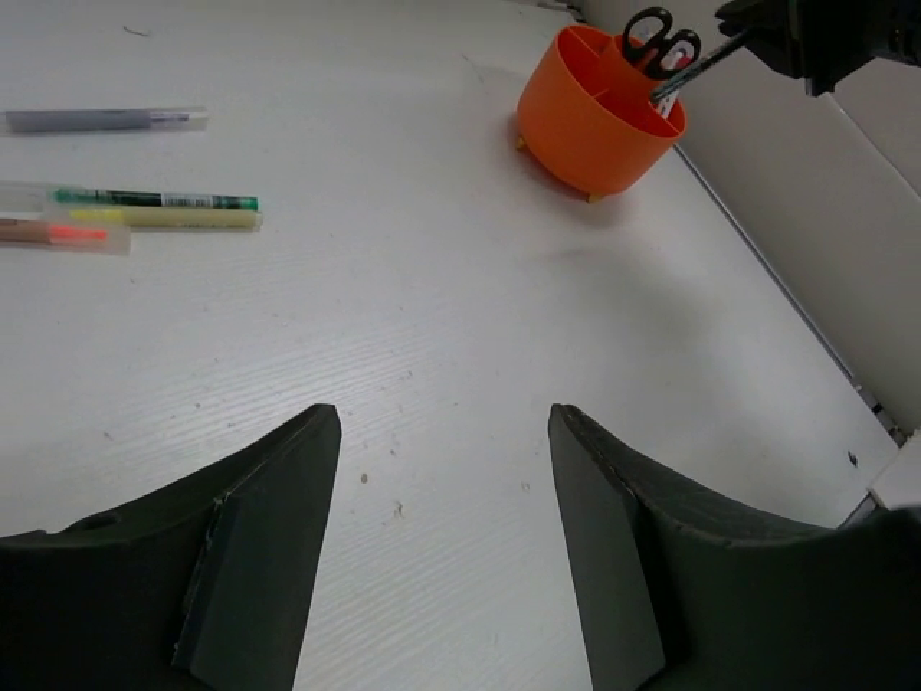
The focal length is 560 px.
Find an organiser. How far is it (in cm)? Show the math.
Position in the image: (590, 121)
Edges: (540, 60), (648, 168)
Apparent size = √((648 - 540)² + (168 - 60)²) = 153 px
Real size ≈ 13.8 cm
Depth = focal length × real size / apparent size = 560 × 13.8 / 153 = 50.5 cm
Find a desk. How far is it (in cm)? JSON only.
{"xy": [433, 288], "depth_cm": 41.7}
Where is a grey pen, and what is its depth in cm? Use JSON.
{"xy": [101, 120], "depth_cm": 35.2}
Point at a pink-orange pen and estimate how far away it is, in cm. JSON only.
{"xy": [58, 233], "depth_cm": 30.5}
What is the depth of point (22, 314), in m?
0.283
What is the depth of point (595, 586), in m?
0.100
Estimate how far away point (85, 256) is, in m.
0.312
